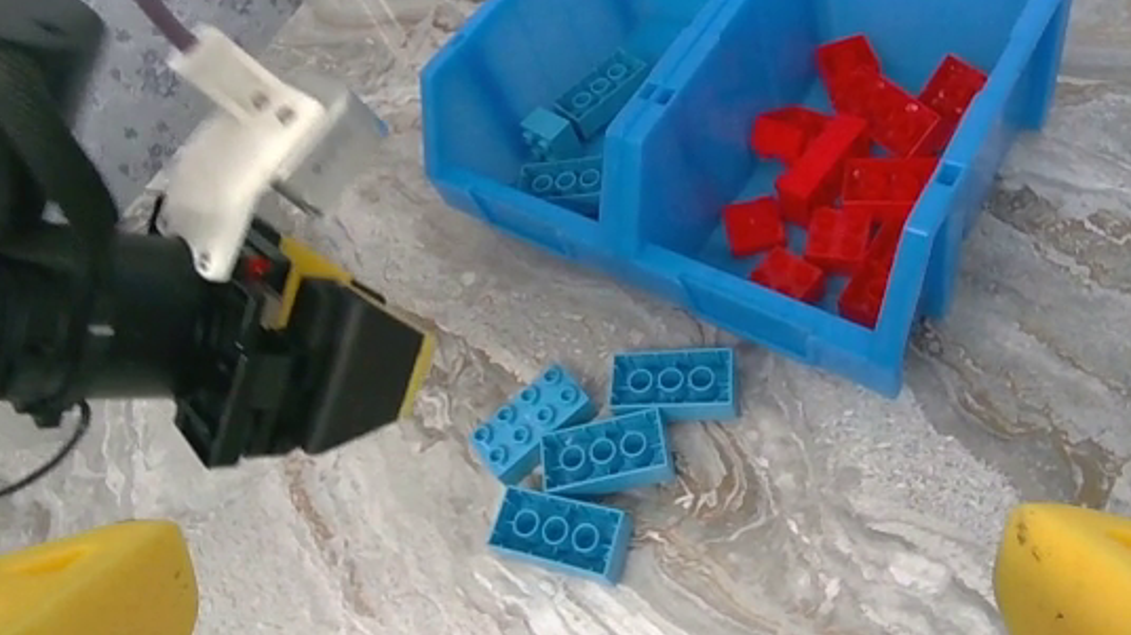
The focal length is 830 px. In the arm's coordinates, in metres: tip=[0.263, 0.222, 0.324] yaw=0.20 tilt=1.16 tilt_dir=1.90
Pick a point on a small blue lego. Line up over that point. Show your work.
Small blue lego: at (574, 539)
Spot straight below the gripper: below the picture
Error right in the picture ≈ -0.098 m
Error up in the picture ≈ 0.110 m
Picture right, in the arm's axes = (cos(yaw), sin(yaw)) = (cos(0.20), sin(0.20)) = (0.980, 0.199)
Picture up, in the arm's axes = (-sin(yaw), cos(yaw)) = (-0.199, 0.980)
Move = error right × picture right + error up × picture up = -0.098 × (0.980, 0.199) + 0.110 × (-0.199, 0.980) = (-0.118, 0.088) m
Goal = tip + move = (0.263, 0.222) + (-0.118, 0.088) = (0.145, 0.310) m
Length of the move = √((-0.118)² + 0.088²) = 0.147 m
Already lined up (within 0.02 m)? 0.147 ≥ 0.02, so no
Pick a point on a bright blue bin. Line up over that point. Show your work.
Bright blue bin: at (743, 28)
Spot straight below the gripper: below the picture
Error right in the picture ≈ 0.030 m
Error up in the picture ≈ 0.341 m
Picture right, in the arm's axes = (cos(yaw), sin(yaw)) = (cos(0.20), sin(0.20)) = (0.980, 0.199)
Picture up, in the arm's axes = (-sin(yaw), cos(yaw)) = (-0.199, 0.980)
Move = error right × picture right + error up × picture up = 0.030 × (0.980, 0.199) + 0.341 × (-0.199, 0.980) = (-0.038, 0.340) m
Goal = tip + move = (0.263, 0.222) + (-0.038, 0.340) = (0.225, 0.562) m
Length of the move = √((-0.038)² + 0.340²) = 0.342 m
Already lined up (within 0.02 m)? 0.342 ≥ 0.02, so no
